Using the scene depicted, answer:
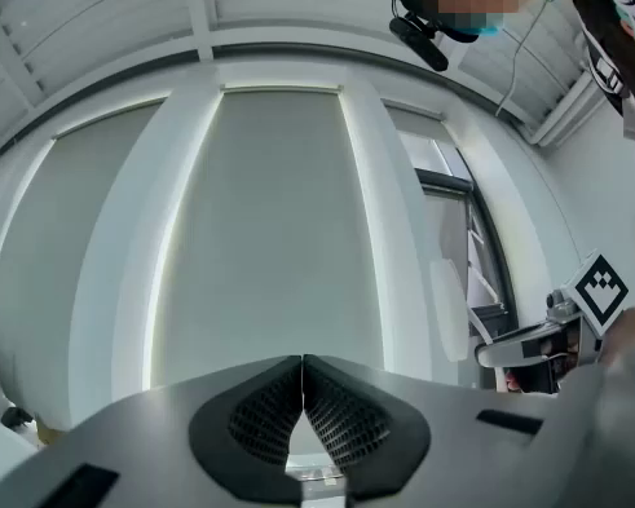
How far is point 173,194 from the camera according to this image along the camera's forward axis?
0.745m

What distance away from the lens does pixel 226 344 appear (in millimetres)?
570

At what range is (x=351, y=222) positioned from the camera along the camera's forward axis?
816 mm

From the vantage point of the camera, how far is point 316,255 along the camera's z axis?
0.738 metres

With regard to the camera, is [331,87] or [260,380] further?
[331,87]

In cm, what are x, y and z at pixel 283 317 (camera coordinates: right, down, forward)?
(-11.3, 21.5, 63.3)

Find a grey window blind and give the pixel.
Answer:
(276, 232)

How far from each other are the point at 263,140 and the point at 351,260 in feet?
2.634

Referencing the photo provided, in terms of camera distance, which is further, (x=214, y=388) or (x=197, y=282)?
(x=197, y=282)

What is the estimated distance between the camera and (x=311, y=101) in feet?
3.872

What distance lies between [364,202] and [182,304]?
0.855 metres

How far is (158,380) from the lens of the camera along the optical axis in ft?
1.563

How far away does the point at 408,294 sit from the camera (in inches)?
23.23

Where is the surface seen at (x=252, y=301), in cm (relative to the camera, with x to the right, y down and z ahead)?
(-22.3, 16.6, 63.8)

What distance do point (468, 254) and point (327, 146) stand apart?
49.23 inches

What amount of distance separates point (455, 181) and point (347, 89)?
1035 millimetres

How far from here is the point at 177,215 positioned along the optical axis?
2.389ft

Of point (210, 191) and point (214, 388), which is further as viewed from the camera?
point (210, 191)
